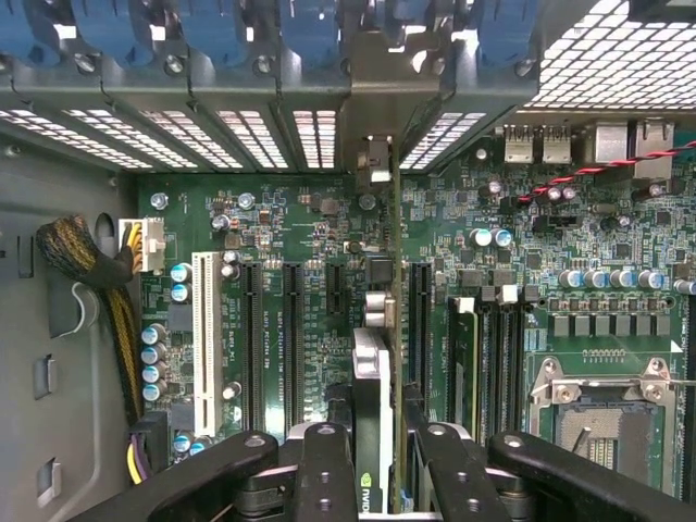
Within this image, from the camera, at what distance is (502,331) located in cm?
21.1

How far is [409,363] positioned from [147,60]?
0.548 ft

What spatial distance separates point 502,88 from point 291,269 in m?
0.13

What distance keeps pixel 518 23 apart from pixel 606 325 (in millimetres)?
172

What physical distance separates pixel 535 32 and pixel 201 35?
0.07 metres

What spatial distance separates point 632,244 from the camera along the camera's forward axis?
0.701 ft

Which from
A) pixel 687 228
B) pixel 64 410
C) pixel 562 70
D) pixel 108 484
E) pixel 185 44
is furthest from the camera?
pixel 687 228

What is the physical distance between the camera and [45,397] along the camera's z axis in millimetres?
150

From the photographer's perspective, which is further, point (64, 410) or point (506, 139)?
point (506, 139)

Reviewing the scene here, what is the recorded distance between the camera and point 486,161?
20.7cm

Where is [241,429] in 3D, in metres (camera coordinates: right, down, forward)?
(-0.052, 0.080, 0.210)

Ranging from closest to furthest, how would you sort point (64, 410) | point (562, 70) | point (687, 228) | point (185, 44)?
point (185, 44) < point (562, 70) < point (64, 410) < point (687, 228)

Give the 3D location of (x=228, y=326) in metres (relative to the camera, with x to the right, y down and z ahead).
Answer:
(-0.057, 0.029, 0.208)

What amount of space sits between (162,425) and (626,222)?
241 millimetres

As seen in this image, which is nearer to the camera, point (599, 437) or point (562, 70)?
point (562, 70)

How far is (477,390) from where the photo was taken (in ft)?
0.70

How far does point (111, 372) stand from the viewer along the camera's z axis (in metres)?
0.19

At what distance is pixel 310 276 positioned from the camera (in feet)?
0.69

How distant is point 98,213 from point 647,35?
204mm

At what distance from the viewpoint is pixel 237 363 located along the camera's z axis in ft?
0.68

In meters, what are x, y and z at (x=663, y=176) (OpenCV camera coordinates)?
(0.138, -0.039, 0.184)

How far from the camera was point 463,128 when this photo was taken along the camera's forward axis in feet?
0.43
